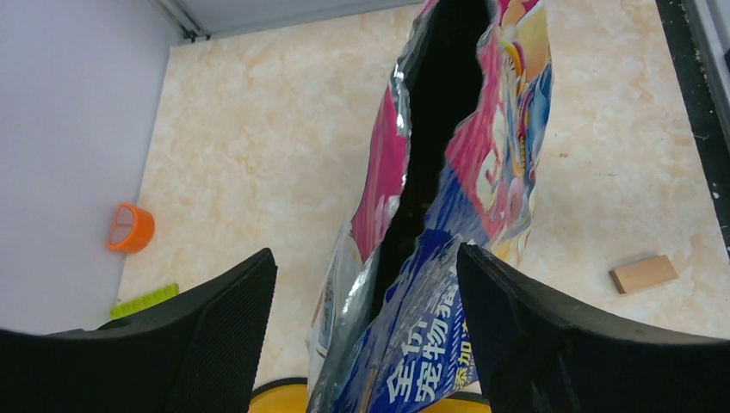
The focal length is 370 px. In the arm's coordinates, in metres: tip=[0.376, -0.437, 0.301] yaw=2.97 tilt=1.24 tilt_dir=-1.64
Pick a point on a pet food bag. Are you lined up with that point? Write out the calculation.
Pet food bag: at (457, 137)
Spot straight below the gripper: (438, 311)
Offset right in the image ≈ 0.038 m
Offset up in the image ≈ 0.035 m
Image right, in the arm's axes = (cos(yaw), sin(yaw)) = (cos(2.97), sin(2.97)) = (-0.985, 0.171)
Image up, in the arm's axes = (-sin(yaw), cos(yaw)) = (-0.171, -0.985)
Move = offset right * image right + offset up * image up = 0.038 * (-0.985, 0.171) + 0.035 * (-0.171, -0.985) = (-0.043, -0.028) m
Target = tip + move = (0.376, -0.437) + (-0.043, -0.028) = (0.333, -0.465) m
Distance to move = sqrt((-0.043)^2 + (-0.028)^2) = 0.051 m
Lined up (within 0.02 m)? 0.051 >= 0.02, so no
